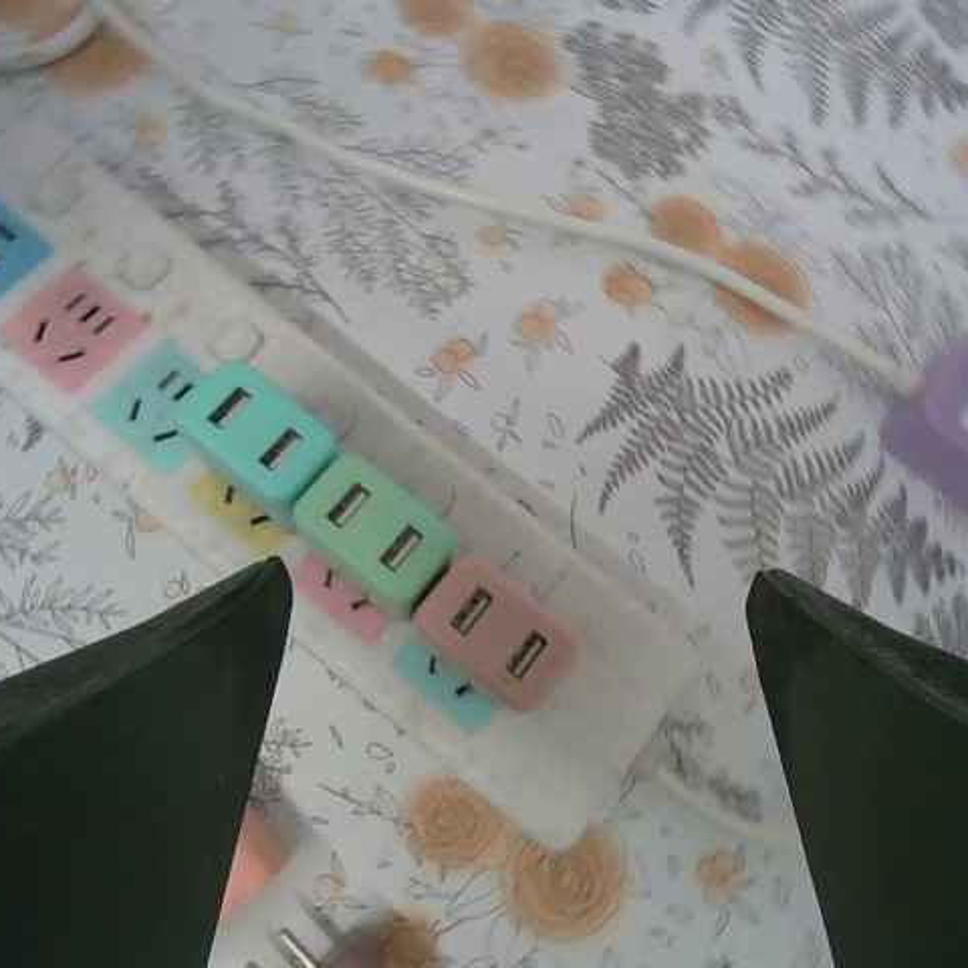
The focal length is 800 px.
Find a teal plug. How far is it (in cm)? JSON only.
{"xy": [247, 428], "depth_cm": 21.1}
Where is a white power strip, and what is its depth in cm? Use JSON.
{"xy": [551, 765], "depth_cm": 24.1}
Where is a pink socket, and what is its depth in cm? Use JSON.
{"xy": [478, 616], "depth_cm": 20.5}
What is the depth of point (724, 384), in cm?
31.7
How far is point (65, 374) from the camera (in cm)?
25.4
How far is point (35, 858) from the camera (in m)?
0.073
